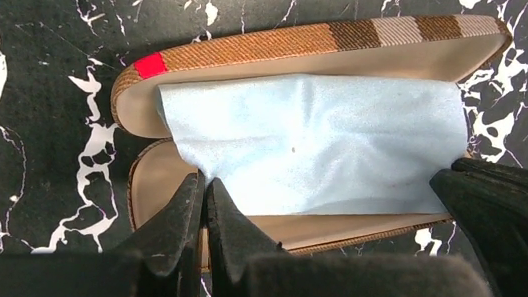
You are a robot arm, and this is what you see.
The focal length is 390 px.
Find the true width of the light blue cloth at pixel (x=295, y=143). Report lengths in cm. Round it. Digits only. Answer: 6
